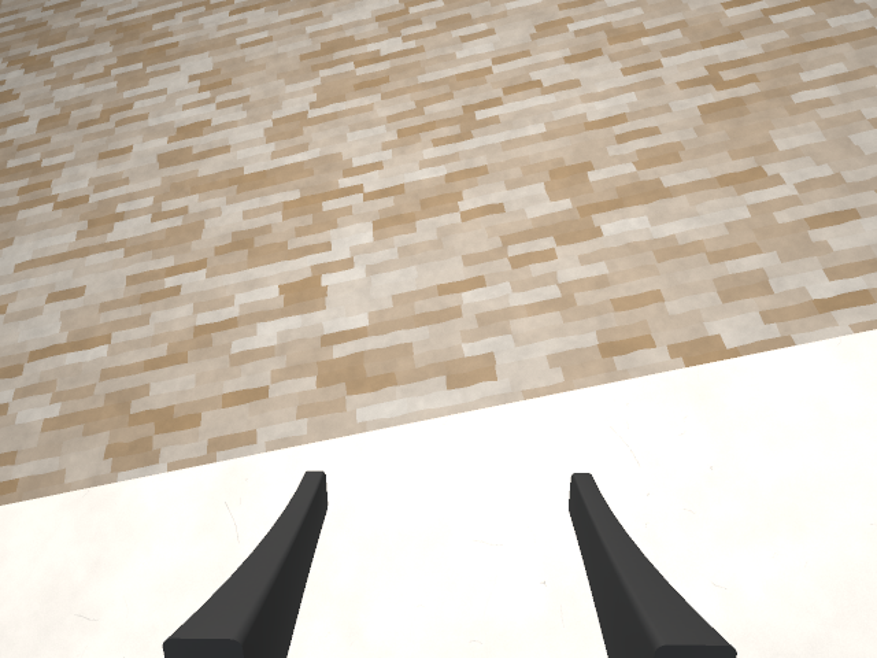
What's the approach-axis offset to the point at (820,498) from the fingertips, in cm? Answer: 14.4 centimeters
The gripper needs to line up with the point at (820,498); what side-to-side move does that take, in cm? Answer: right by 21.0 centimeters
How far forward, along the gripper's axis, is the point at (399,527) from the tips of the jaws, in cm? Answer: 15.9 centimeters
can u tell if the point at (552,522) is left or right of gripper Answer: right
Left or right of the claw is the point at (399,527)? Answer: left
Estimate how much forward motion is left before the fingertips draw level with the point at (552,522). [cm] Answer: 15.1 centimeters
